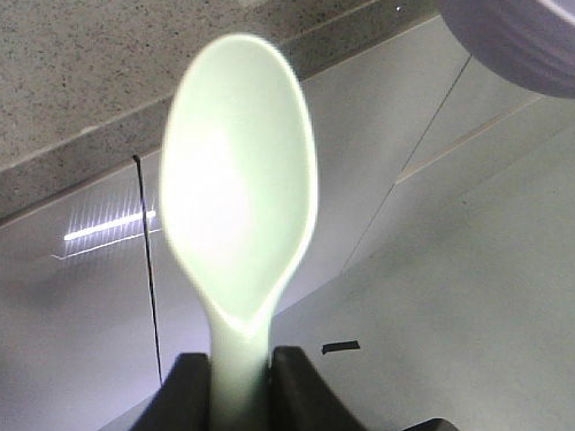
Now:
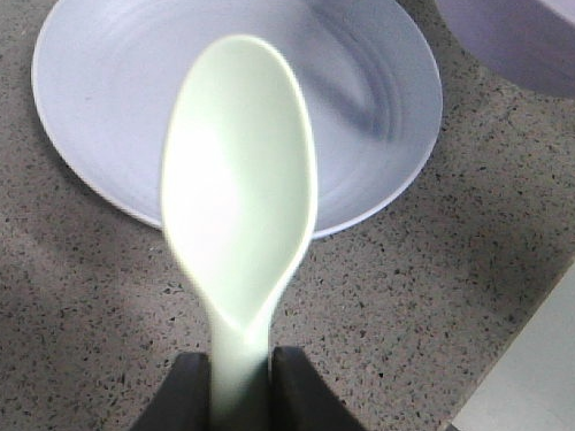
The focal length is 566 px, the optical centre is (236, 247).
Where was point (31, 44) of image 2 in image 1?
out of view
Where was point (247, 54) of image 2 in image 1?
moved
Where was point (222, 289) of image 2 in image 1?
moved
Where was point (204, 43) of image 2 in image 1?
out of view
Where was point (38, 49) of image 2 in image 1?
out of view
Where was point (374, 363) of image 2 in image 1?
[207, 17]
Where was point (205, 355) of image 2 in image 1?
on the gripper
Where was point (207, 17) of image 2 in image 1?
out of view
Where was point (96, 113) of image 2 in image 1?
out of view
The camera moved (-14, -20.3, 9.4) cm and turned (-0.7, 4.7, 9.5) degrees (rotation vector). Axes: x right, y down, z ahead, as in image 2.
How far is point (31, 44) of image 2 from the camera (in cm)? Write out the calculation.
In image 1: out of view, so can't triangulate
Depth ≈ 34.8 cm
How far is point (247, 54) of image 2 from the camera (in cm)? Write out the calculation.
In image 1: it moved, so can't triangulate
Depth ≈ 11.9 cm
